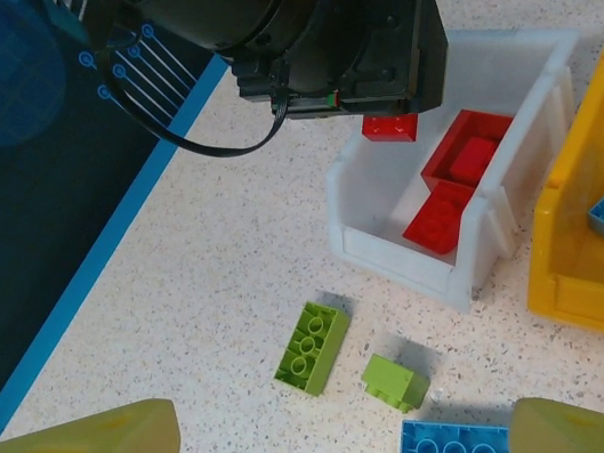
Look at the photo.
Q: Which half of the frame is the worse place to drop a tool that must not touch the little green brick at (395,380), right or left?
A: Right.
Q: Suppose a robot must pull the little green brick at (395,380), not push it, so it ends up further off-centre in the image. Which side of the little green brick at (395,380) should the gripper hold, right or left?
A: Right.
